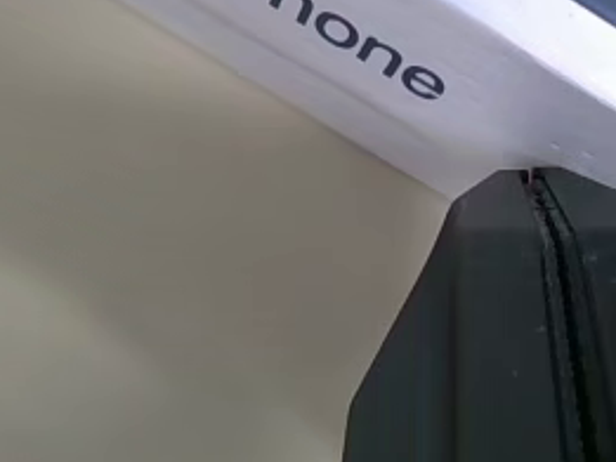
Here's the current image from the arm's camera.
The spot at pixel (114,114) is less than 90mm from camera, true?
No

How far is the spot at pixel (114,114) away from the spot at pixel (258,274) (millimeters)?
26mm

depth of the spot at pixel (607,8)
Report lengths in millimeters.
85mm

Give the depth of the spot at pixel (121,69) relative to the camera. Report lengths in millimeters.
119mm

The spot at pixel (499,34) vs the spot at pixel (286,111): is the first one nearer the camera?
Yes

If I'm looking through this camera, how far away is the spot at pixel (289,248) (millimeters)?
119mm

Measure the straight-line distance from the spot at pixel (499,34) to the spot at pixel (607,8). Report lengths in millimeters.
13mm

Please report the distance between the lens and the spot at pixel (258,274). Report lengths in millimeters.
117mm

